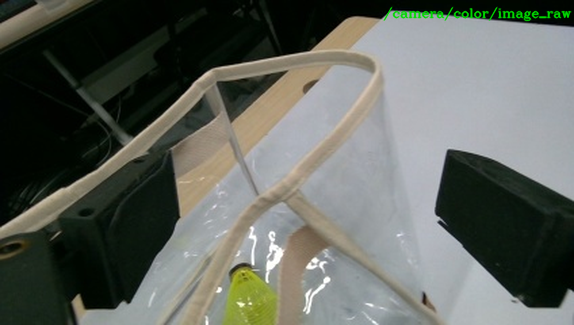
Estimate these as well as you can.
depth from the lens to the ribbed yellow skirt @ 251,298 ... 291 mm
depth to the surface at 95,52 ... 1293 mm
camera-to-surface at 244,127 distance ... 496 mm
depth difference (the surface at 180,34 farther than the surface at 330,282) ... 1006 mm
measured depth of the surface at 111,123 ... 1510 mm
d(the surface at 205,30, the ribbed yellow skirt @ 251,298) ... 1252 mm
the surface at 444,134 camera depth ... 378 mm
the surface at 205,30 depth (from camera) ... 1271 mm
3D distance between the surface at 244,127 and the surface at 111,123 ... 1321 mm
